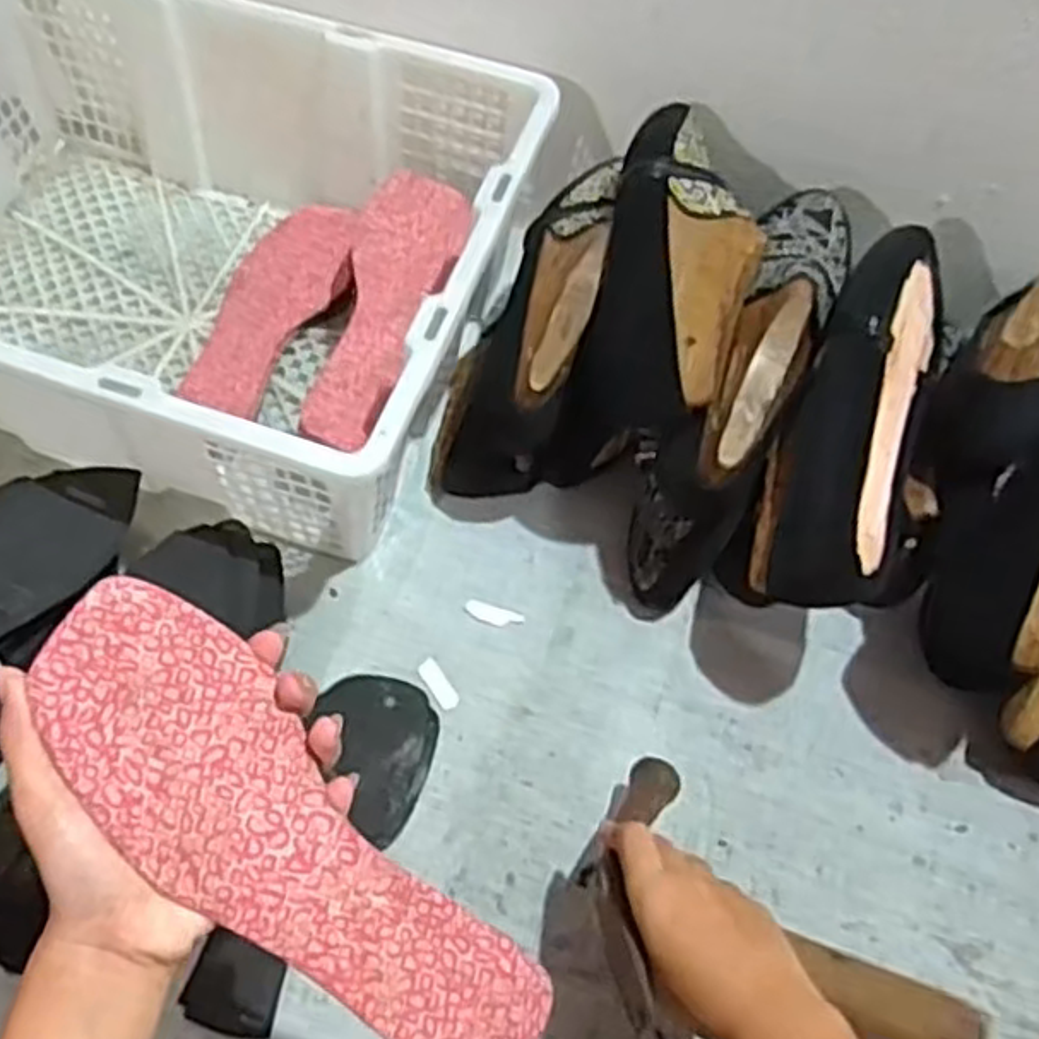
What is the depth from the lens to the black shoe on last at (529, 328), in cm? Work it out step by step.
Opposite edges: (584, 171), (484, 498)
Physical size across the view ≈ 23.9 cm
Size in pixels = √((584 - 484)² + (498 - 171)²) = 342 px
Focal length ≈ 1050 px
Distance from the camera = focal length · physical size / size in pixels = 1050 · 23.9 / 342 = 73.4 cm
